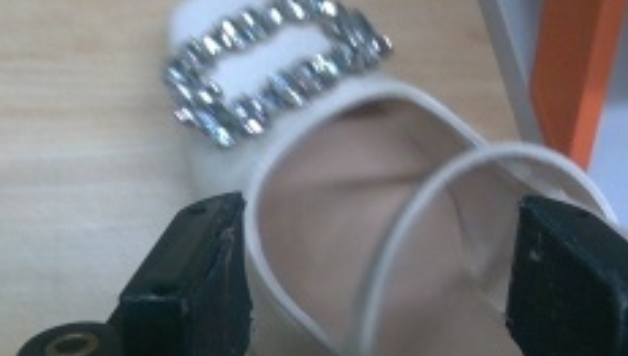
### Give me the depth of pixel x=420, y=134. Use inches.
7.4 inches

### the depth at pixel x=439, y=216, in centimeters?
18.0 centimeters

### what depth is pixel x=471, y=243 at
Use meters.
0.178 meters

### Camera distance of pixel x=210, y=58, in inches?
7.6 inches

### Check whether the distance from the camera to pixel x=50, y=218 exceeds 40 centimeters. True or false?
false

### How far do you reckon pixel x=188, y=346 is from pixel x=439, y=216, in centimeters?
12.0 centimeters

